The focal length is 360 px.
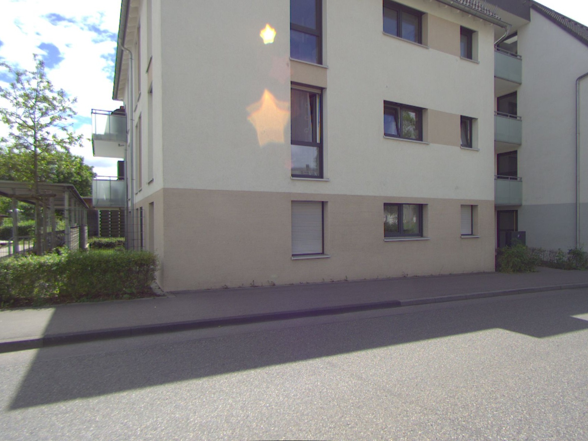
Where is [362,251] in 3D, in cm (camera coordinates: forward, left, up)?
(1005, -191, -82)

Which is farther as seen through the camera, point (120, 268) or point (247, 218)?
point (247, 218)

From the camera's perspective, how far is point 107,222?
80.4ft

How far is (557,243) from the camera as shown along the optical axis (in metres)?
16.3

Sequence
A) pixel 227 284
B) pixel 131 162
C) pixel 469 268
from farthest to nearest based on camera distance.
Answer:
pixel 131 162, pixel 469 268, pixel 227 284

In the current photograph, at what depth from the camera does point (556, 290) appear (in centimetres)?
949

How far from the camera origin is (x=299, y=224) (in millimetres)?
9329

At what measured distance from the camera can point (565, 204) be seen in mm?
15982

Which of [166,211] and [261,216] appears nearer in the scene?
[166,211]

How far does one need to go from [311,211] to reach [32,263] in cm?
602

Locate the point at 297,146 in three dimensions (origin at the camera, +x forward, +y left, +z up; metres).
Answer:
(9.66, -0.09, 1.89)

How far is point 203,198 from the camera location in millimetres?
7908

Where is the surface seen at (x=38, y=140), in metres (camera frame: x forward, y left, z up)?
(7.60, 5.37, 1.61)

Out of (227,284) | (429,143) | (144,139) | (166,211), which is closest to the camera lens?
(166,211)

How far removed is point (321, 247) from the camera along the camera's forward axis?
955cm

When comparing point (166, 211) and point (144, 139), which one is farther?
point (144, 139)

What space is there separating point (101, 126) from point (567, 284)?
18.3 meters

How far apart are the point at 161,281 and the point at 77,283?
1500mm

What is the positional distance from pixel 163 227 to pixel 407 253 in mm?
7024

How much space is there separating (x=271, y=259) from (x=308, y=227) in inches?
55.7

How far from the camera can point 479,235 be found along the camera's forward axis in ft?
40.8

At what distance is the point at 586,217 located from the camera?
50.2ft

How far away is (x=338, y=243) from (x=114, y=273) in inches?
212
